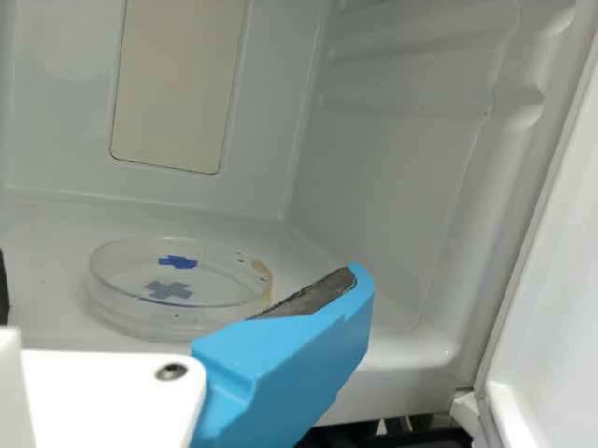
Pixel (189, 118) appears at a camera distance of 0.403m.
The photo places pixel (442, 246) at a depth of 0.250m.
Pixel (442, 246) and pixel (78, 145) are 0.326m apart.
Looking through the camera, pixel (401, 158) is about 0.296m away.
The estimated depth of pixel (409, 388) from the camera is 0.223m.
The photo places pixel (359, 368) at a depth of 0.204m.
Pixel (409, 388) and pixel (359, 368) are 0.040m apart.
